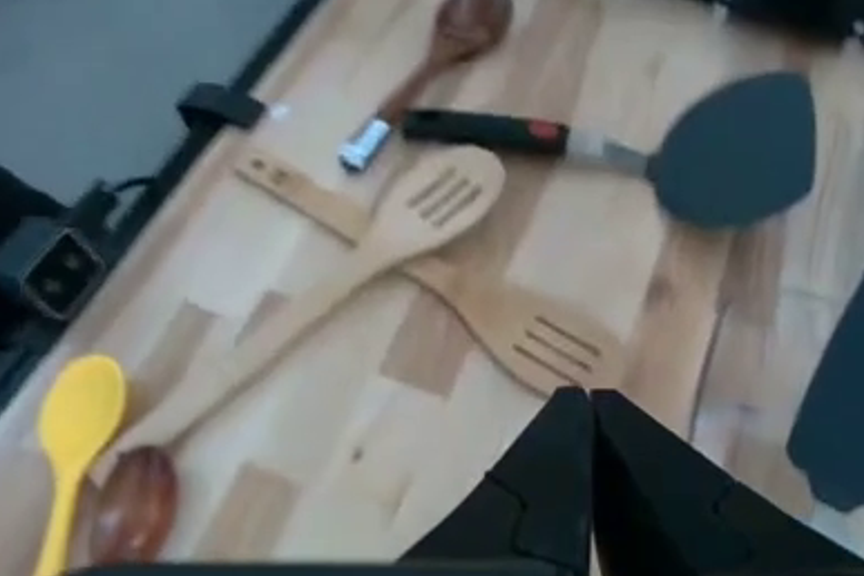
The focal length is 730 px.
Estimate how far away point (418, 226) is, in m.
0.465
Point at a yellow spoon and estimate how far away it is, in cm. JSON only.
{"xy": [81, 414], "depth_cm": 39.6}
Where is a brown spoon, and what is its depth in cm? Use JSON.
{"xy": [467, 30], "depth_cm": 55.7}
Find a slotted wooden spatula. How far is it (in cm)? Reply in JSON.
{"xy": [443, 197], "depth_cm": 47.5}
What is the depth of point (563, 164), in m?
0.513
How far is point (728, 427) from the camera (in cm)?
42.0
